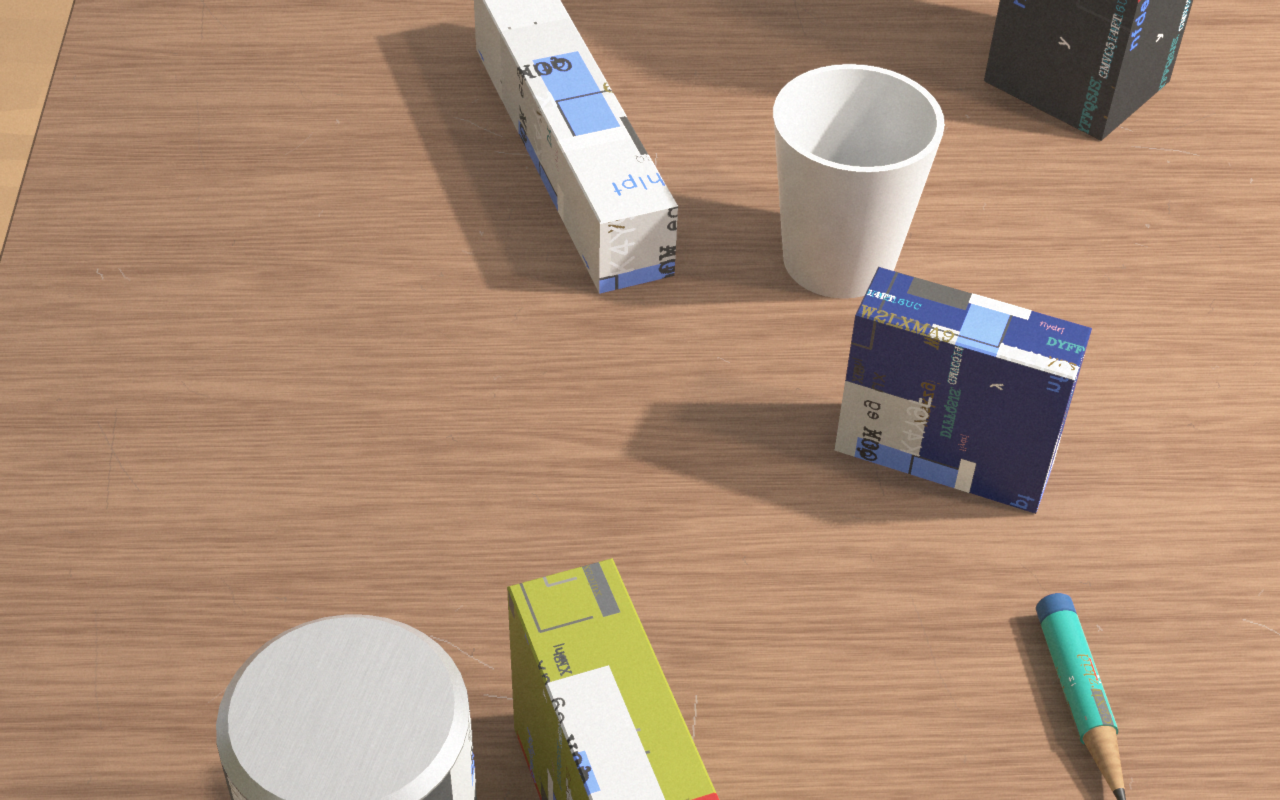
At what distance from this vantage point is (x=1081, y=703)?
0.661 m

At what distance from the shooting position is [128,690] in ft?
2.199

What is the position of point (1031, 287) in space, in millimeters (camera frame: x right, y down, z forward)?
(177, -51, 827)

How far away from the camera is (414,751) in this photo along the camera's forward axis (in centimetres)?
52.8

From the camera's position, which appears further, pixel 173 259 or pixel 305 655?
pixel 173 259

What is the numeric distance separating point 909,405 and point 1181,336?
161 mm

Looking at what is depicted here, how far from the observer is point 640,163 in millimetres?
813

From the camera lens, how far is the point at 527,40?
87.3cm

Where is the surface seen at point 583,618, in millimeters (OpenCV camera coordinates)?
(-18, 70, 591)

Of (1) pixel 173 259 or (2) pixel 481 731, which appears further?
(1) pixel 173 259

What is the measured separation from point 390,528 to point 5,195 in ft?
4.057

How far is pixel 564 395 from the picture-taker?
0.775 metres

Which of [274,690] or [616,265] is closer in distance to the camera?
[274,690]

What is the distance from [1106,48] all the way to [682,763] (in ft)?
1.523

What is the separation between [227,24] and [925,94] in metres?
0.378

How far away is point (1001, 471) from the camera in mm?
727

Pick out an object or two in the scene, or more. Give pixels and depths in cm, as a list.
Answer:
- box (579,141): 82.3 cm
- marker (1082,686): 66.5 cm

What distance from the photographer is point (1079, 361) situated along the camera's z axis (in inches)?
26.95
